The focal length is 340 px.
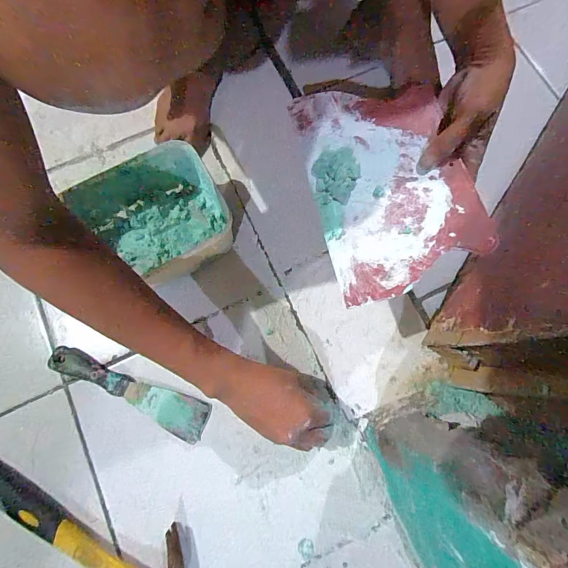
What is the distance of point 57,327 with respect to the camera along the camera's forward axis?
1.409ft

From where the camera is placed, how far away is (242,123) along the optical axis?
1.562 ft

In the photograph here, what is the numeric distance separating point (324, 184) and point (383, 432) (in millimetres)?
277

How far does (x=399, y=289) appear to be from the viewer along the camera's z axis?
0.29m

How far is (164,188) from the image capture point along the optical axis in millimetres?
471

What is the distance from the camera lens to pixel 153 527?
38.2cm

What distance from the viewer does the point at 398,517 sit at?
0.38 m

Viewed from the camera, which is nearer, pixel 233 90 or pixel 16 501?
pixel 16 501

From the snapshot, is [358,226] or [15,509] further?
[15,509]

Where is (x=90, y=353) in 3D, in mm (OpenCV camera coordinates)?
(-239, 85, 422)

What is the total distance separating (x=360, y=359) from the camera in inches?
15.79

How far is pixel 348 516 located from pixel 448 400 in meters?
0.17

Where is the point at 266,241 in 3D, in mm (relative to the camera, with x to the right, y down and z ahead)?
(-24, -56, 457)

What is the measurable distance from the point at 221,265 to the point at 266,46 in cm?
30.2

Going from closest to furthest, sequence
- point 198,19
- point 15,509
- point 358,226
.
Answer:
point 358,226, point 15,509, point 198,19

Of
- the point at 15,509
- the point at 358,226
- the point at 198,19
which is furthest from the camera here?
the point at 198,19

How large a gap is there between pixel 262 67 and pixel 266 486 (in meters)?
0.53

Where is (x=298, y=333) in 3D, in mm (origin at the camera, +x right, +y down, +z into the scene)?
(18, 62, 432)

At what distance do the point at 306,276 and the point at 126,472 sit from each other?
1.025 ft

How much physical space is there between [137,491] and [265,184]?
15.94 inches

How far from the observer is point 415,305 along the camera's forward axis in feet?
1.27

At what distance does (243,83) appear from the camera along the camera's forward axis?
0.47 m
